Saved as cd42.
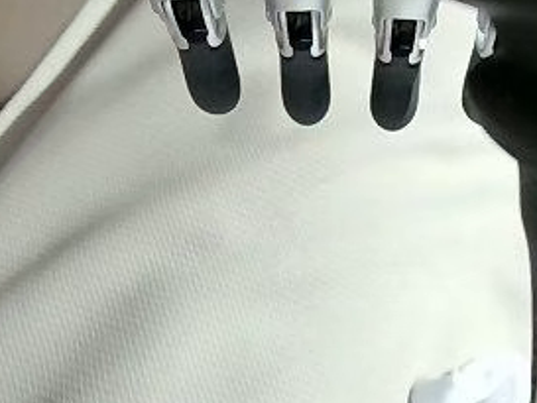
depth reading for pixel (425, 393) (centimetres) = 33.7
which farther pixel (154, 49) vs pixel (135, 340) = pixel (154, 49)
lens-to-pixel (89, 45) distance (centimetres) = 40.7
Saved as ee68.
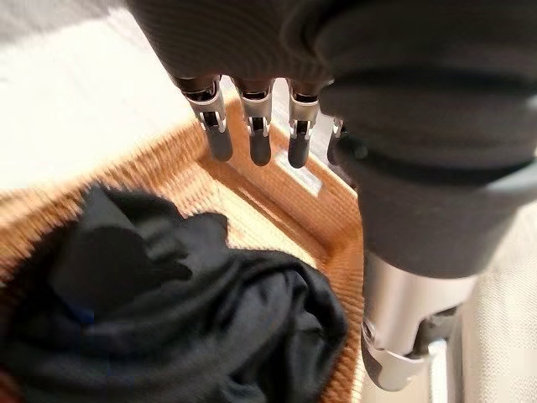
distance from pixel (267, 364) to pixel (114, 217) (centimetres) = 14.8
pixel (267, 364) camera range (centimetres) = 19.9
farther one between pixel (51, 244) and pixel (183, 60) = pixel (51, 244)
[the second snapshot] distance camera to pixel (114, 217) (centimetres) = 15.0
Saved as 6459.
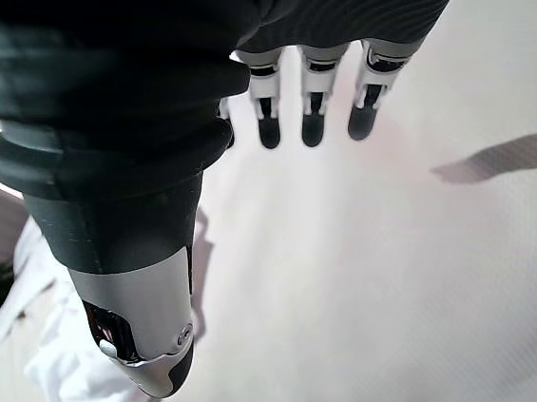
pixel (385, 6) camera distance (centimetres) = 8.5
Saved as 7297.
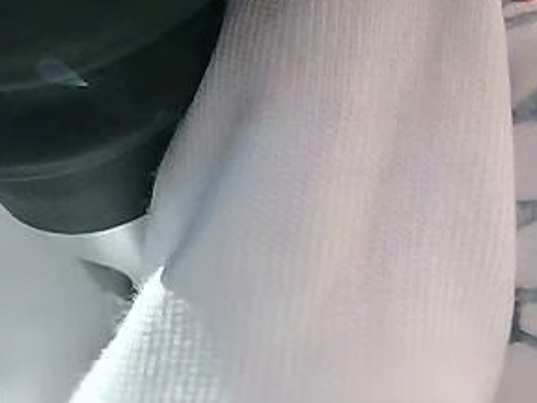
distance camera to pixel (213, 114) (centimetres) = 6.9
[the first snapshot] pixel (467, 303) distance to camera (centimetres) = 37.0
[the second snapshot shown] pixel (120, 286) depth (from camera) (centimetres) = 16.0
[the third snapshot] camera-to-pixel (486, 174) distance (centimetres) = 20.3
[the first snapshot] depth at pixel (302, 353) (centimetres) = 29.7
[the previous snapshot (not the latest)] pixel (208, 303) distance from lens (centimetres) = 27.8
